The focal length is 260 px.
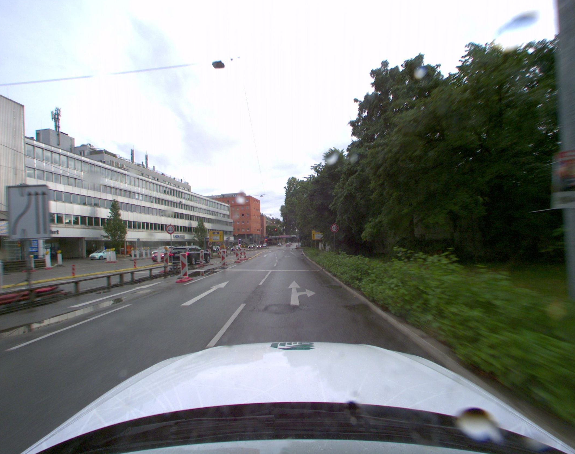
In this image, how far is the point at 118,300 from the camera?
7540 mm

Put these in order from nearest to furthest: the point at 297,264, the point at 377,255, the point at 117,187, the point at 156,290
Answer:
1. the point at 156,290
2. the point at 297,264
3. the point at 377,255
4. the point at 117,187

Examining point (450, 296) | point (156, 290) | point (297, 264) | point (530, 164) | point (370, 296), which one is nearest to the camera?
point (450, 296)

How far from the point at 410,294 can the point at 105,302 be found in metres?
8.20

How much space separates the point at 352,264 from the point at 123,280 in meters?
9.50

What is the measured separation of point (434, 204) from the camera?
351 inches

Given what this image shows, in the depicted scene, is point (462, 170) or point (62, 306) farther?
point (462, 170)

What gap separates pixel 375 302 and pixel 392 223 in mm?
4022

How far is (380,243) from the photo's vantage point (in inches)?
997

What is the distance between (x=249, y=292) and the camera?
8.56m

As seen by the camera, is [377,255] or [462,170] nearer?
[462,170]

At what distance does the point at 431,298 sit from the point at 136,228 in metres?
62.5

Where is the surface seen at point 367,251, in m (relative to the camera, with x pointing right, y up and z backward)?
(7.84, -2.39, -25.33)

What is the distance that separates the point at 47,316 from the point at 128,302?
1.68 m

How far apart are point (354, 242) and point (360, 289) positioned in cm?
1871

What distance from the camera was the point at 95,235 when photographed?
46706 millimetres

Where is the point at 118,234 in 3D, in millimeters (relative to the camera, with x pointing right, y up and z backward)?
(-29511, -1403, -46402)

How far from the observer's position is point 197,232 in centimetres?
7560

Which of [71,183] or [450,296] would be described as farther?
[71,183]

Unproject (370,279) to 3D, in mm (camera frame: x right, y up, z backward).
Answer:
(2702, -1686, -8405)

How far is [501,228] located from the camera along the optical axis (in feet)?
30.5

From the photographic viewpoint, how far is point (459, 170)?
934 cm

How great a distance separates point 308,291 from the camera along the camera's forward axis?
8701mm
